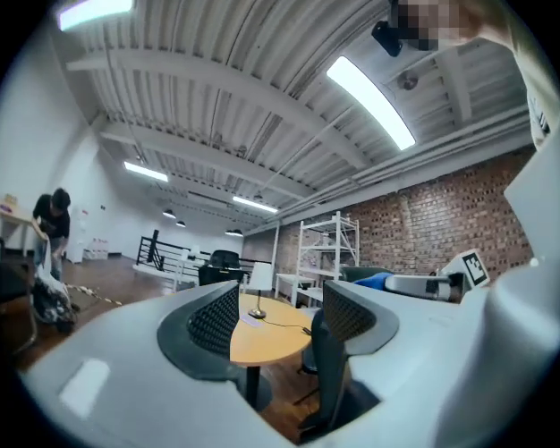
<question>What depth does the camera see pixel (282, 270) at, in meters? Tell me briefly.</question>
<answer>4.42 m or so.</answer>
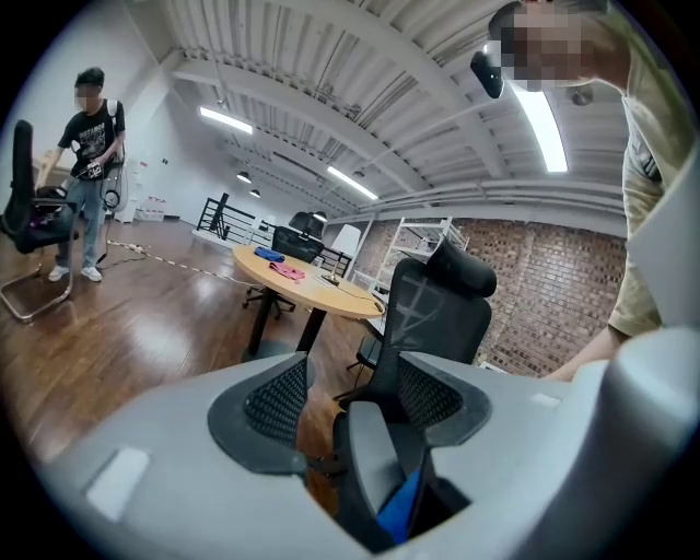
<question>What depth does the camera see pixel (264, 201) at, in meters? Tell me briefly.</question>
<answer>4.75 m or so.</answer>
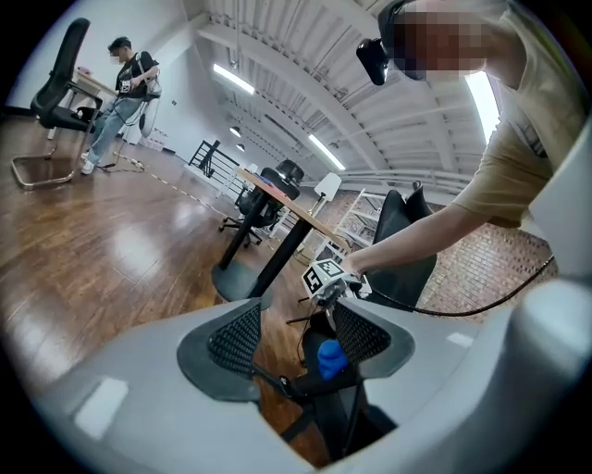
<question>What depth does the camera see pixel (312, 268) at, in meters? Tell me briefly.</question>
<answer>0.32 m or so.</answer>
